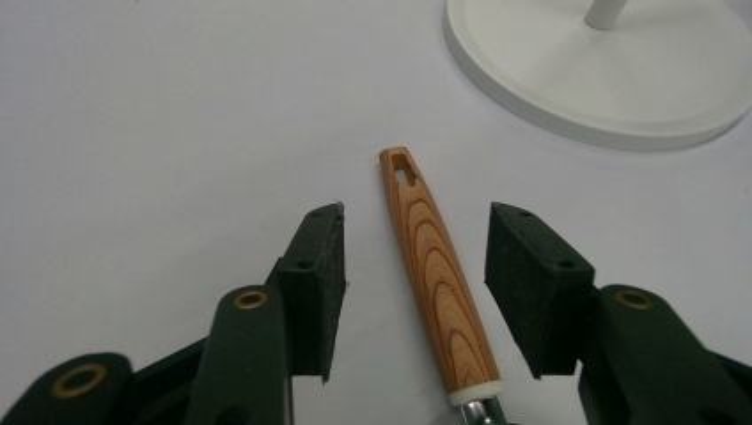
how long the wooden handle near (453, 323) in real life 11.1 cm.
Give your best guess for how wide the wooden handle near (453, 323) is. 2.1 cm.
